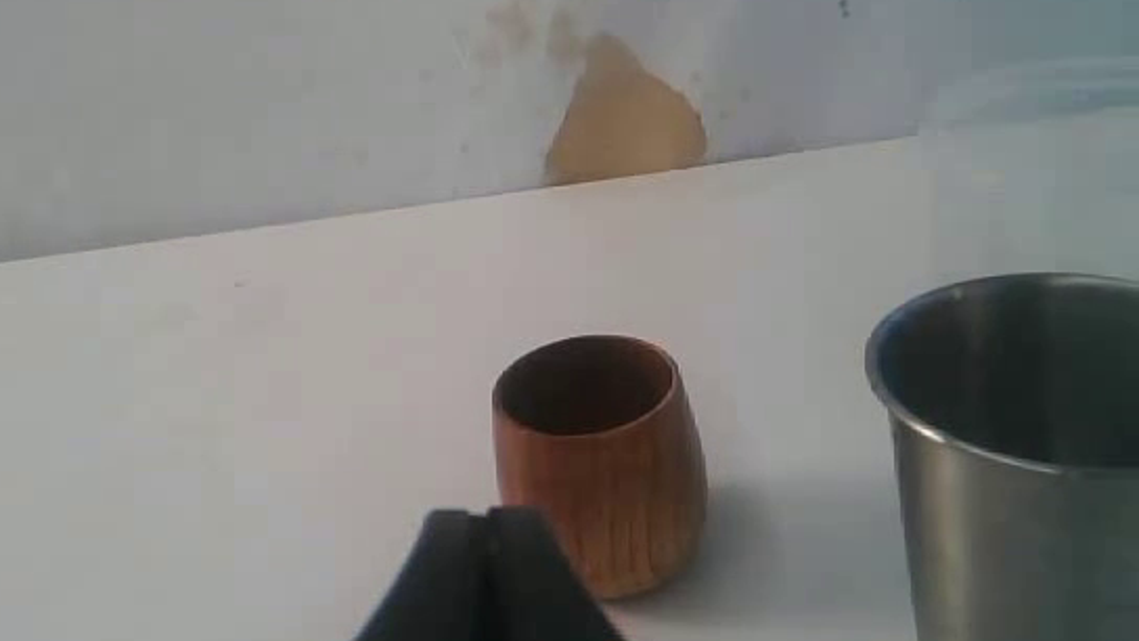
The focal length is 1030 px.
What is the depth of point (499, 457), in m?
0.349
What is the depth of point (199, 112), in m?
0.741
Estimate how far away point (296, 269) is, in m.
0.675
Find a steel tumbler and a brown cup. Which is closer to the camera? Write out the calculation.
Steel tumbler: pixel (1024, 526), depth ≈ 22.2 cm
Brown cup: pixel (601, 459), depth ≈ 32.2 cm
Comparison: 22.2 < 32.2
Answer: steel tumbler
